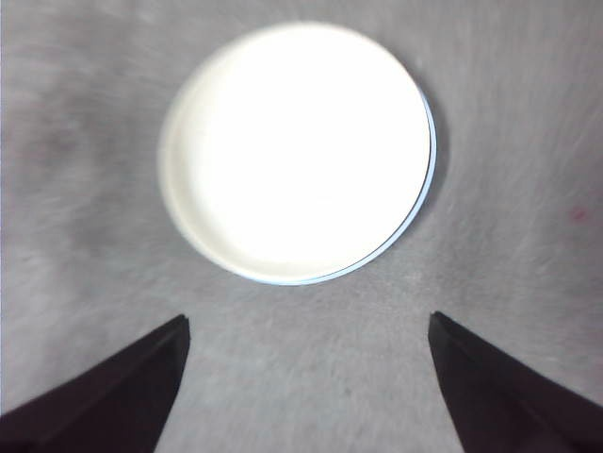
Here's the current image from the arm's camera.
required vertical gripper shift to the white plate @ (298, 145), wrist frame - 0.6cm up.
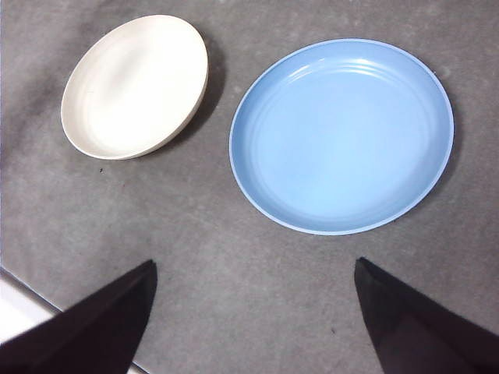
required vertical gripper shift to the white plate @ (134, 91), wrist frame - 2.3cm up.
